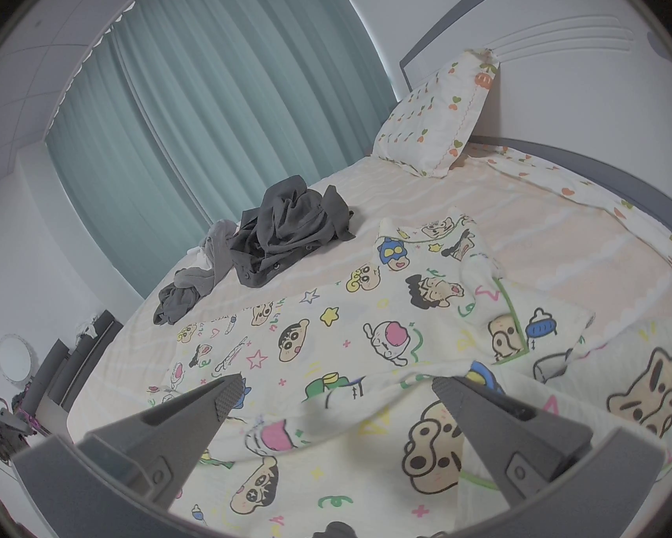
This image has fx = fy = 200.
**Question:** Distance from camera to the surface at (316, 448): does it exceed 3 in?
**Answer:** Yes.

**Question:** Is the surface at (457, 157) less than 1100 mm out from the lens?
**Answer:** Yes.

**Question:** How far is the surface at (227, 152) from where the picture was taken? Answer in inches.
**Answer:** Close to 48.7 in.

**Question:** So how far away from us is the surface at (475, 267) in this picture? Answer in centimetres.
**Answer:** Somewhere near 14.3 cm.

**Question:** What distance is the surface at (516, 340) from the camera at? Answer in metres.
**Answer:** Approximately 0.101 m.

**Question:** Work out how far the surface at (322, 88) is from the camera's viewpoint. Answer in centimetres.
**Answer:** Maybe 108.9 cm.

